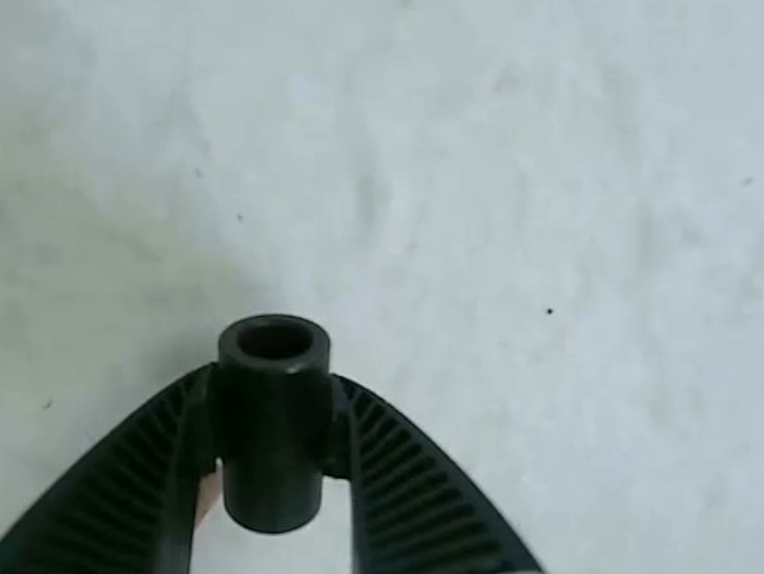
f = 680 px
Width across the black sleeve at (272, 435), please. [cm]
2.1 cm
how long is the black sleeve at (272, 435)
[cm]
4.1 cm
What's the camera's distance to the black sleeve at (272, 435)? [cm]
11.7 cm
